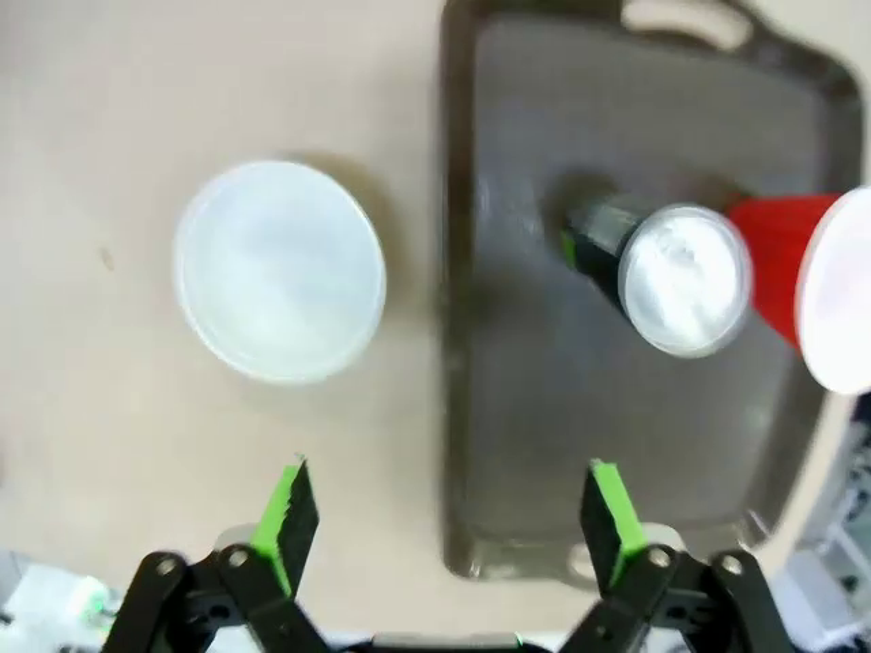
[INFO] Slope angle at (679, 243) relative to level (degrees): 1
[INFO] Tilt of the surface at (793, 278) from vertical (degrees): 15
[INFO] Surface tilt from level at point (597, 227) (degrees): 88
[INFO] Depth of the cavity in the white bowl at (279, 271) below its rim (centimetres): 4.2
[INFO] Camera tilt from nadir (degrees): 20
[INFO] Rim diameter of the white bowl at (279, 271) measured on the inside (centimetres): 10.4
